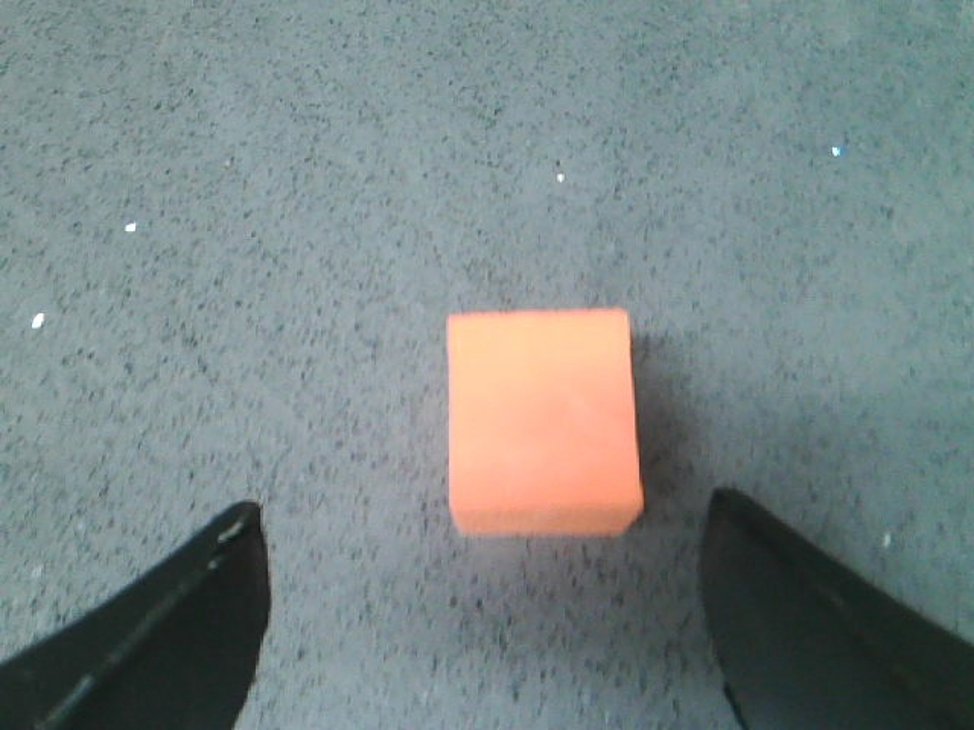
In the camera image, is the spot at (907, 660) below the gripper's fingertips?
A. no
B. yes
B
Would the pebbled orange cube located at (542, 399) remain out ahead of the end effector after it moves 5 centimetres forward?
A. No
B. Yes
B
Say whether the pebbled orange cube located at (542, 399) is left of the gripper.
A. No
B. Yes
A
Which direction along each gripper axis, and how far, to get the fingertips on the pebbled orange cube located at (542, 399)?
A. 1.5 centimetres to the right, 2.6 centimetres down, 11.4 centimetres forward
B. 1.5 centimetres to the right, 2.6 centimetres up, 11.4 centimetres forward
A
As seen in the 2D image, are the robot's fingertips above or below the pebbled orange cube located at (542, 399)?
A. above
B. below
B
